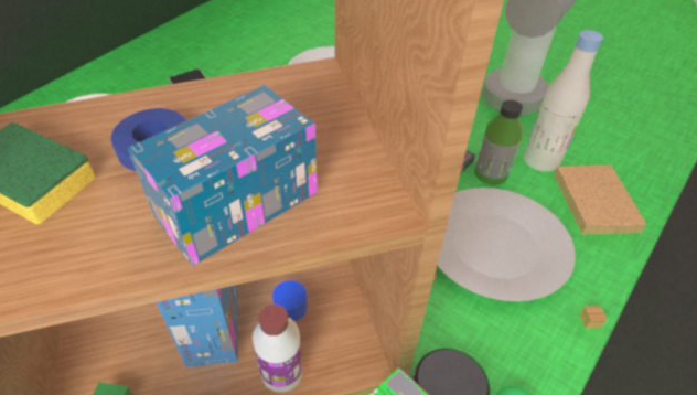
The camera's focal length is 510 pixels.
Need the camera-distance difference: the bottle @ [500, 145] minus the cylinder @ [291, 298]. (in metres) Approx. 0.155 m.
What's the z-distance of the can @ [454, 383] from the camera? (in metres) Approx. 0.599 m.
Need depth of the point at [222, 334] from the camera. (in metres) Approx. 0.571 m.
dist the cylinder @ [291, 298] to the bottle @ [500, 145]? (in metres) Approx. 0.400 m.
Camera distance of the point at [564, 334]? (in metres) Approx. 0.686 m.
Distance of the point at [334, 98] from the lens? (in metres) Approx. 0.529 m.
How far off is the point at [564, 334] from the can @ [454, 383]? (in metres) Approx. 0.181 m.
